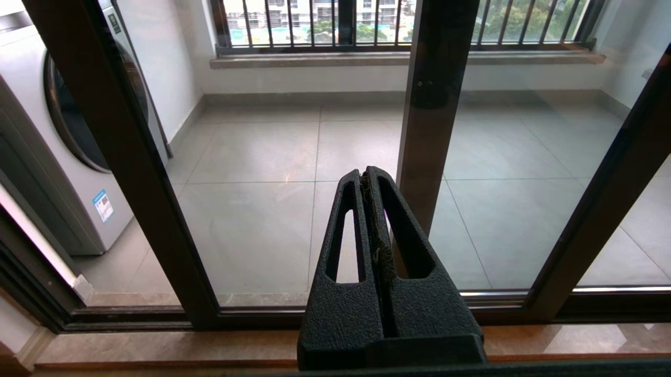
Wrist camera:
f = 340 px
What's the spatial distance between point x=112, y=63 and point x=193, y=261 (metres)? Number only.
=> 0.411
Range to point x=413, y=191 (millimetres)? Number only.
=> 609
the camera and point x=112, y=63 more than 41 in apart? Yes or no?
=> No.
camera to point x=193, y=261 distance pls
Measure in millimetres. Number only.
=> 708
